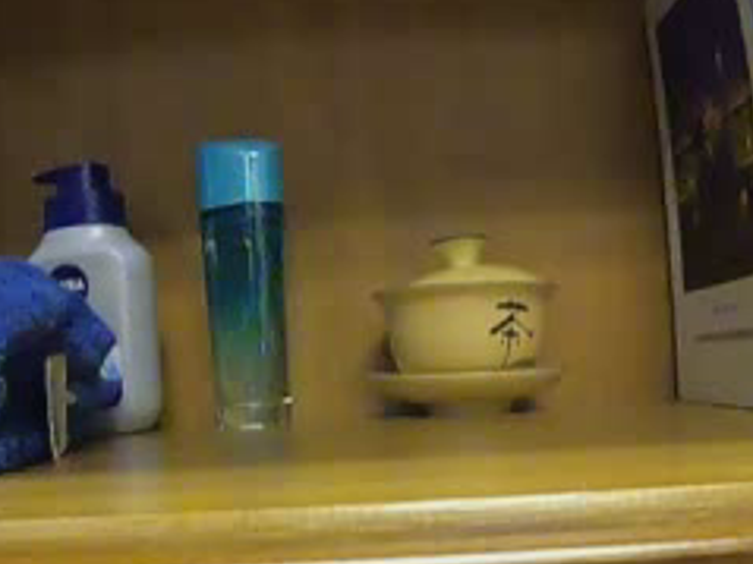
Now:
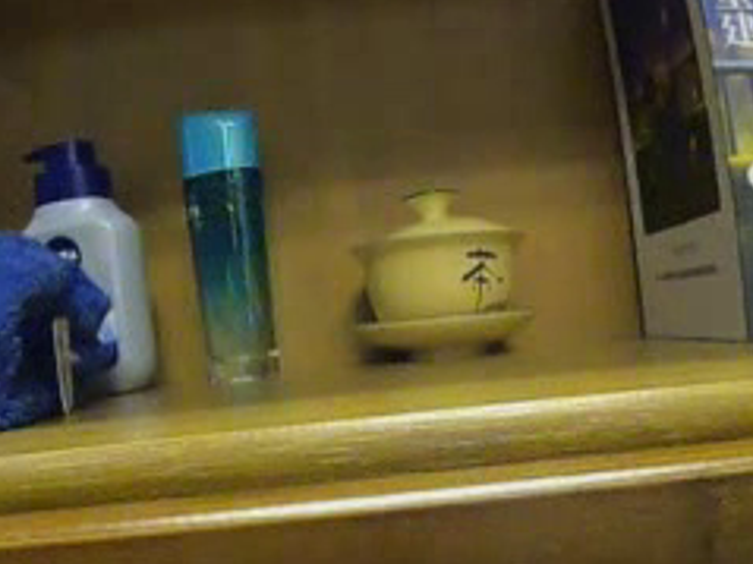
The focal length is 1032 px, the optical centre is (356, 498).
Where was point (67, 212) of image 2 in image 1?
[77, 239]
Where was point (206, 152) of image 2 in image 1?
[226, 183]
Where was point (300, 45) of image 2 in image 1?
[332, 73]
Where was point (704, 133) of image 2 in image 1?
out of view
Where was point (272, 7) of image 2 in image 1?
[307, 32]
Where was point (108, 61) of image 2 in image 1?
[132, 81]
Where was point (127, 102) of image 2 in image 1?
[149, 125]
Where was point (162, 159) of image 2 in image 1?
[179, 187]
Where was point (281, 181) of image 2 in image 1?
[304, 217]
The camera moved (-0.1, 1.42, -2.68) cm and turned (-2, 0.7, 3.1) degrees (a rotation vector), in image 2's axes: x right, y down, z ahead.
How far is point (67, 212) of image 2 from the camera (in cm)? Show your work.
In image 1: (77, 239)
Lens distortion: too large to triangulate
Depth ≈ 47.9 cm
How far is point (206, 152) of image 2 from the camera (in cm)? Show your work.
In image 1: (226, 183)
Lens distortion: too large to triangulate
Depth ≈ 46.9 cm
